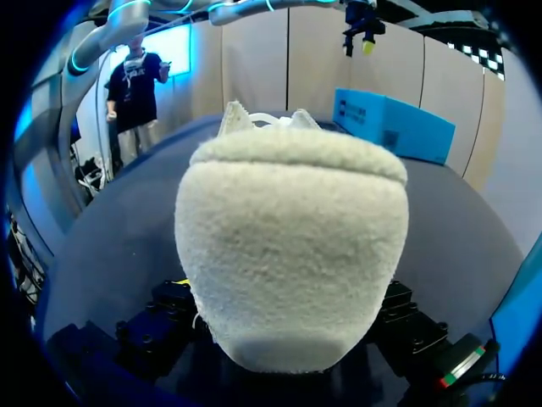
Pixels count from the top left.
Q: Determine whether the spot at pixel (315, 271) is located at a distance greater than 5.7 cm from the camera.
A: no
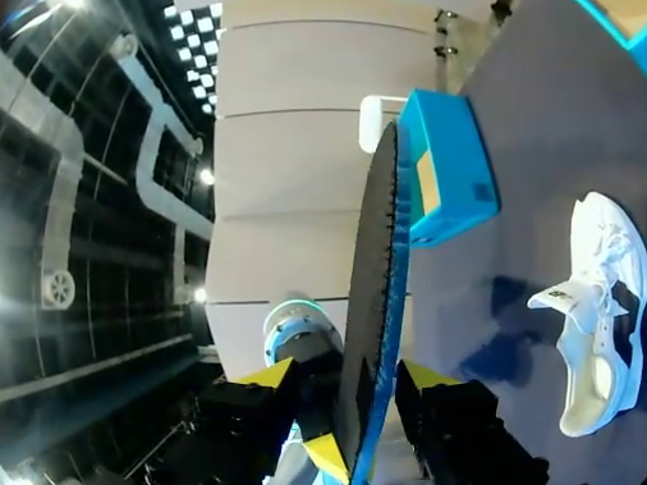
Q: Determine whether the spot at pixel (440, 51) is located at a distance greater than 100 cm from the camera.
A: yes
